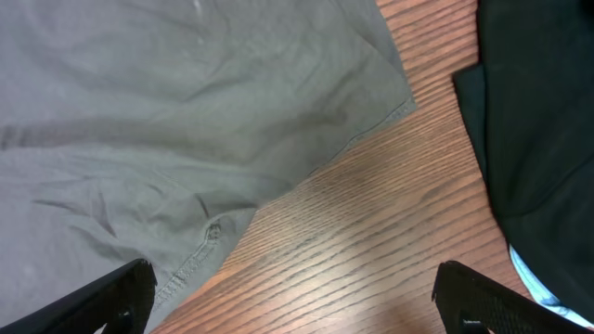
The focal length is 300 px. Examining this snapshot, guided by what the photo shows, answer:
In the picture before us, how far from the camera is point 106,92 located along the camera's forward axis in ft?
0.78

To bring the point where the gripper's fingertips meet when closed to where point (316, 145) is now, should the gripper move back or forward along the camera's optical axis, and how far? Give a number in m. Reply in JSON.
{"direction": "forward", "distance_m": 0.143}

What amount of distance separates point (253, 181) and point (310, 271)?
0.09m

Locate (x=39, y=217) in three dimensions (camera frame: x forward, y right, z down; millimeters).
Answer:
(264, -226, 46)

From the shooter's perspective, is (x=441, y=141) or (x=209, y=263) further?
(x=209, y=263)

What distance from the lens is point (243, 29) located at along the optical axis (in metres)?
0.22

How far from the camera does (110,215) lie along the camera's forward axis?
260 millimetres

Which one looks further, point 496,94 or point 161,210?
point 161,210

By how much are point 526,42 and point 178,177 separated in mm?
278

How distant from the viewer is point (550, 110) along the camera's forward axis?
0.704ft

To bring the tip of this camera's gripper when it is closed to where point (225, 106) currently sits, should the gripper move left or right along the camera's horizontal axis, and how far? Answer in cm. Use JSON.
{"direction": "left", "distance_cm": 5.3}

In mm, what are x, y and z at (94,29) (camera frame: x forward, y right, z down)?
(229, -154, -105)

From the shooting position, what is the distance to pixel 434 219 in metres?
0.24

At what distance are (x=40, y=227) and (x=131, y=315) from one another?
0.846 feet

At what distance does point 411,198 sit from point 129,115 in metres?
0.24

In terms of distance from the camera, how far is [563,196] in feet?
0.74

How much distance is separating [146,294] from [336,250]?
0.19m

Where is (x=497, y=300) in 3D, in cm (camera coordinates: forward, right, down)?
(6.7, 4.6, 3.0)

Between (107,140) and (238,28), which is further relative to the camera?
(107,140)

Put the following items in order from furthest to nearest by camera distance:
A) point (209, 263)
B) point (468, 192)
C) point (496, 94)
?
1. point (209, 263)
2. point (468, 192)
3. point (496, 94)

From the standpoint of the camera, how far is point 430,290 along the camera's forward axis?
259 mm

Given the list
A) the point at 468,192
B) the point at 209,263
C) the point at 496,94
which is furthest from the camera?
the point at 209,263

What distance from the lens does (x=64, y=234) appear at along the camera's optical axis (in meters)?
0.27

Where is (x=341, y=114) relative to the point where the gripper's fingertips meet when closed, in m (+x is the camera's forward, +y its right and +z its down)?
(0.137, 0.036, -0.074)

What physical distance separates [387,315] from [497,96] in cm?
20.0

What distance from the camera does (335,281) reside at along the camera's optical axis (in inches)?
10.30

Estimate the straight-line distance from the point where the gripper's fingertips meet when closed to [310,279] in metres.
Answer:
0.18
